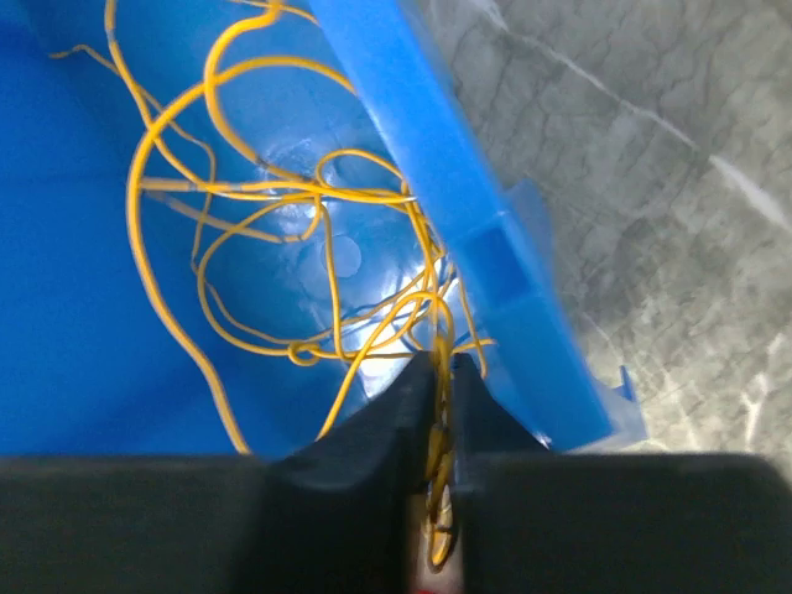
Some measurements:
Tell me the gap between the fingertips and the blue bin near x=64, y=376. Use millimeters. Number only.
102

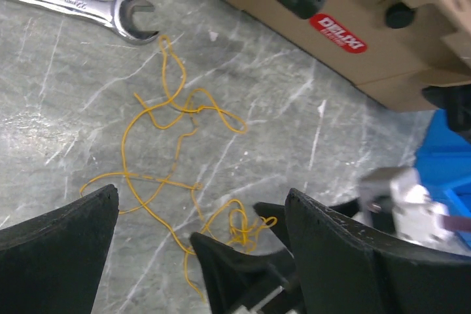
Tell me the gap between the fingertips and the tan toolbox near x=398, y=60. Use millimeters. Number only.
298

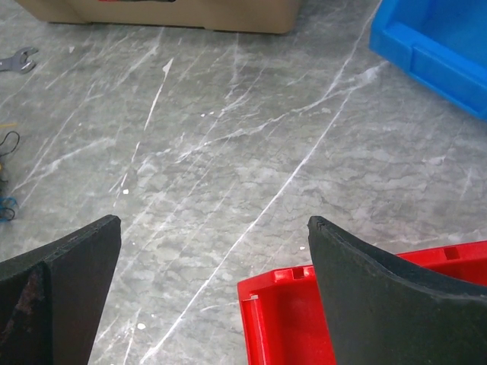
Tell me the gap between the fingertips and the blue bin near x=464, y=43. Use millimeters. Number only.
307

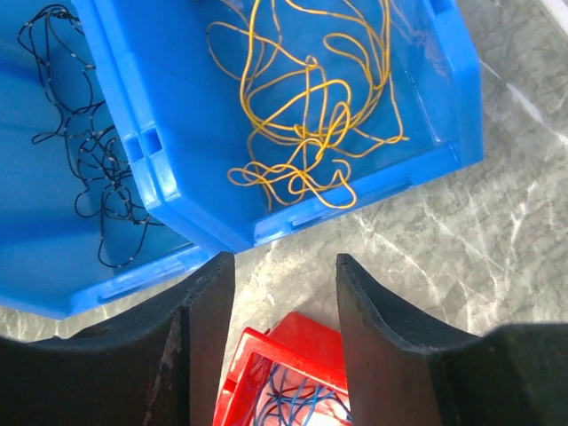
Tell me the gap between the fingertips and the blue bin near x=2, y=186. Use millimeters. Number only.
233

